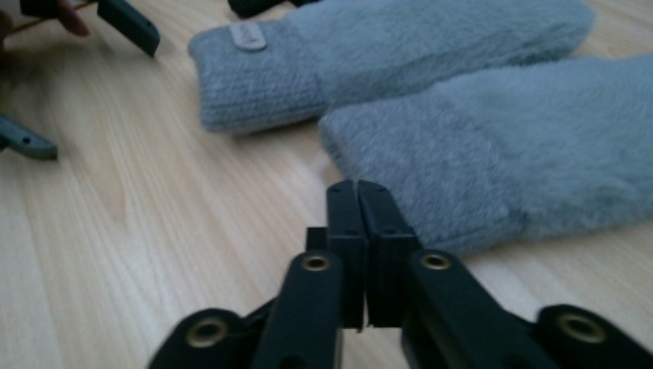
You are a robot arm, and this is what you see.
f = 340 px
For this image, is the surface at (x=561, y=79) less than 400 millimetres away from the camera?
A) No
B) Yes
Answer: B
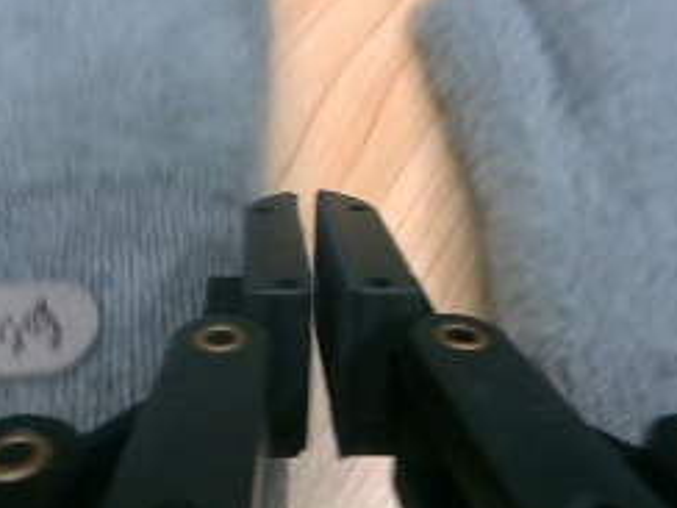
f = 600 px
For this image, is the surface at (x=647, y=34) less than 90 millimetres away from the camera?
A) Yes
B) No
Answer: B
